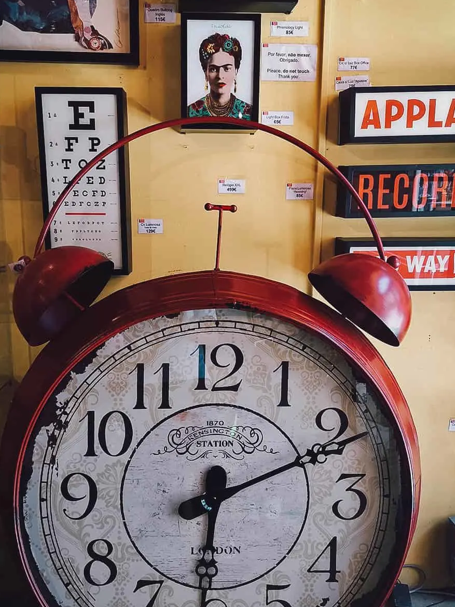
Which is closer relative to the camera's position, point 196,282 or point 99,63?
point 196,282

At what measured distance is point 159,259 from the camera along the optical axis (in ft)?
6.16

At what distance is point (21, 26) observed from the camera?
1751 millimetres

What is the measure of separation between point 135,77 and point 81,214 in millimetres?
427

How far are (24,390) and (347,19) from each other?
1.39 m

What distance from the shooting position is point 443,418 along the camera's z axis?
1.99 m

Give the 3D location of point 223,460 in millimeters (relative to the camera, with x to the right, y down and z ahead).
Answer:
(-9, 353, 1345)

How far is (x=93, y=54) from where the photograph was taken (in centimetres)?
177

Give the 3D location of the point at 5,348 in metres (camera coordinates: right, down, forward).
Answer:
(-0.68, 0.14, 1.82)

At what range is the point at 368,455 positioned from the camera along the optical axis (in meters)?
1.37

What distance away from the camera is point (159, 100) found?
1.82m

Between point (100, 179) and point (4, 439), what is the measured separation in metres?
0.81

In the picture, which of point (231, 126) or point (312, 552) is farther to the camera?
point (231, 126)

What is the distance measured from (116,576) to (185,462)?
12.2 inches

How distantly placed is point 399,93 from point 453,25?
30cm

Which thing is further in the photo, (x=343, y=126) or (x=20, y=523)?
(x=343, y=126)

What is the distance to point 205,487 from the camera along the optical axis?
1344 mm

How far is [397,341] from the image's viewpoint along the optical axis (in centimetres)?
133

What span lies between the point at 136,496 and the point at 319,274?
2.11 ft

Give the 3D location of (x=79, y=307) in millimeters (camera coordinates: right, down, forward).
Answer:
(-338, 9, 1379)

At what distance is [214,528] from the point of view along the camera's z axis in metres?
1.35
